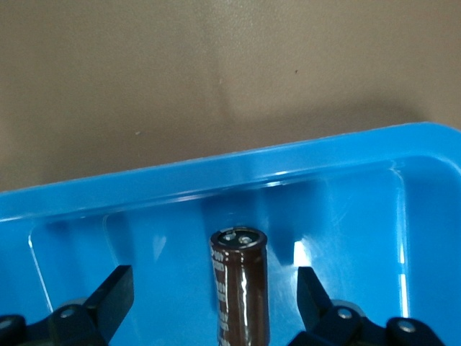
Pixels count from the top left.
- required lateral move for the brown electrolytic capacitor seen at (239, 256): Right
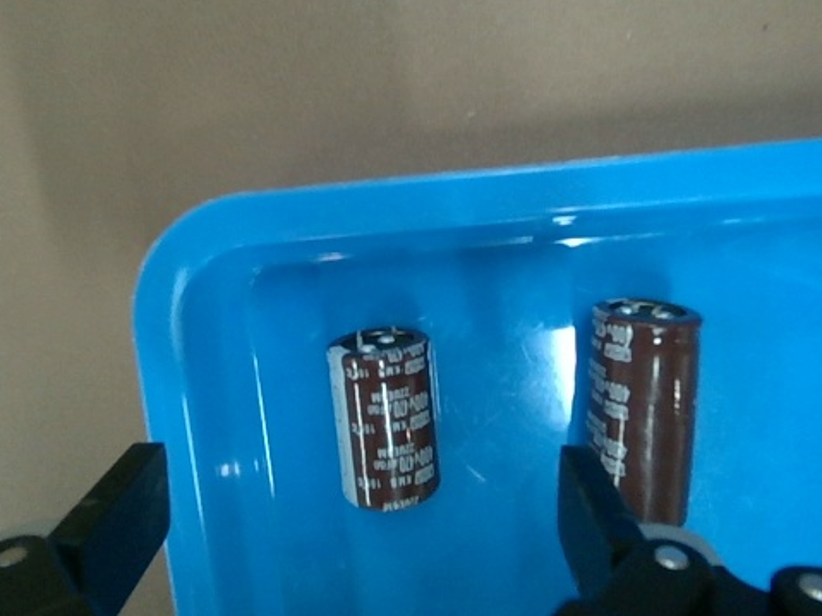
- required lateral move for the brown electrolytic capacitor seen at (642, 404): Right
